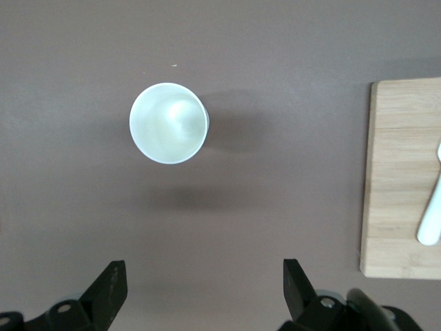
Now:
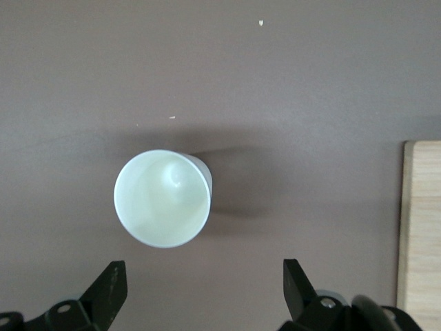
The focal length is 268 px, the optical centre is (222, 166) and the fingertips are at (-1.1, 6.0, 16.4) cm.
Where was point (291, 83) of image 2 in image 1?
[276, 33]
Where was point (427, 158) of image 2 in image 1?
[388, 95]
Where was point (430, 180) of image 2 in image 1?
[391, 114]
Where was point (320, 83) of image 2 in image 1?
[301, 32]
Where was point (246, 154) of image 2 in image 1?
[238, 97]
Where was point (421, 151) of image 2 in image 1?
[383, 89]
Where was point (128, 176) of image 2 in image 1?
[142, 106]
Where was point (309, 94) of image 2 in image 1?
[292, 42]
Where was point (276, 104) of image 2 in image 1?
[263, 52]
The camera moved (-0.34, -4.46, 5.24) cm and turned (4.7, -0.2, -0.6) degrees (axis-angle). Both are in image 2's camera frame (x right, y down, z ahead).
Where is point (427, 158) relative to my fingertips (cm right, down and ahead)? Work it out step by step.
In image 1: (388, 95)
Lens distortion: small
Without the rotation = (388, 95) rotated by (-4.7, 0.2, 0.6) degrees = (387, 120)
Disparity in x = 387 − 427 = -40 px
Pixels from centre = 387 − 222 = 165 px
Depth = (focal length × move right − pixels from centre × move ahead) / disparity = (268 × (-0.34) − 165 × 5.24) / (-40) = (-91.12 − 864.6) / (-40) = -955.72 / (-40) = 23.9 cm
Right of the camera ≈ 18.6 cm
Down from the camera ≈ -0.8 cm
Offset = (right, down, depth) − fingertips = (18.6, -0.8, 23.9) − (-1.1, 6.0, 16.4) = (19.7, -6.8, 7.5) cm
Between the fingers? no
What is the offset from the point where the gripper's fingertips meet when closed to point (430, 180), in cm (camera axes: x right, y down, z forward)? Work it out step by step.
In image 1: (391, 114)
Lens distortion: small
Without the rotation = (391, 114) rotated by (-4.7, 0.2, 0.6) degrees = (391, 138)
Disparity in y = 138 − 180 = -42 px
Pixels from centre = 138 − 166 = -28 px
Depth = (focal length × move down − pixels from centre × move ahead) / disparity = (268 × (-4.46) − (-28) × 5.24) / (-42) = (-1195.28 − (-146.72)) / (-42) = -1048.56 / (-42) = 25.0 cm
Right of the camera ≈ 19.7 cm
Down from the camera ≈ 1.3 cm
Offset = (right, down, depth) − fingertips = (19.7, 1.3, 25.0) − (-1.1, 6.0, 16.4) = (20.8, -4.7, 8.6) cm
Between the fingers? no
